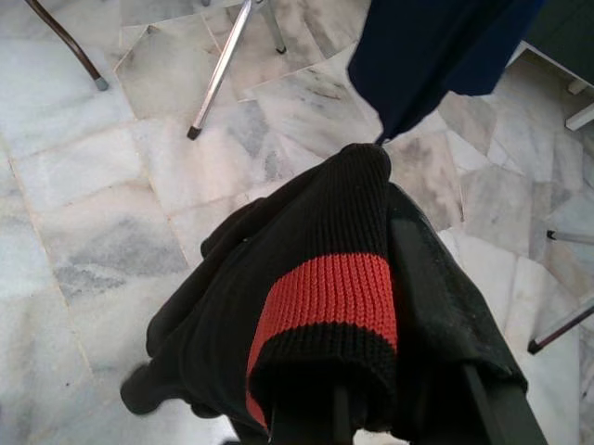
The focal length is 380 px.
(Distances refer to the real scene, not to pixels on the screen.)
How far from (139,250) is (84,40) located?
24.50 inches

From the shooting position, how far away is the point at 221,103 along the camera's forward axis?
1.069 m

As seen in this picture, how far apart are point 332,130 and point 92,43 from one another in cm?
71.0

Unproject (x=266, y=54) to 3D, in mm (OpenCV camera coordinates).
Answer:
(-100, -529, 1197)

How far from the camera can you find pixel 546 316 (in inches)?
44.00

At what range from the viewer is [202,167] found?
0.974 meters

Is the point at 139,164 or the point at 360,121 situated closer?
the point at 139,164

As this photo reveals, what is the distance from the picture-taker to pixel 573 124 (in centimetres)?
149.5

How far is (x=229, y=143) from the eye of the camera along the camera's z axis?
1026 millimetres

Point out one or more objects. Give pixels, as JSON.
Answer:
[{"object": "knit collar", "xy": [329, 307]}]

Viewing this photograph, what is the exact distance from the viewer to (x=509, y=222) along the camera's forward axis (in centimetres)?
122.0

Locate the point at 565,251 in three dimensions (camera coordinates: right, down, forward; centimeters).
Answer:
(88.6, 10.4, 124.7)

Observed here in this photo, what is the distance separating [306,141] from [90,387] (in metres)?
0.795

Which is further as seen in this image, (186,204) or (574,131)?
(574,131)

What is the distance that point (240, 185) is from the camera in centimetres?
98.6

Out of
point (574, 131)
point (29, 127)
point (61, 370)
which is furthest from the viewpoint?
point (574, 131)

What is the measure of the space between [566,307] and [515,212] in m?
0.323

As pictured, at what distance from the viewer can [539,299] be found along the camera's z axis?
1.135 m
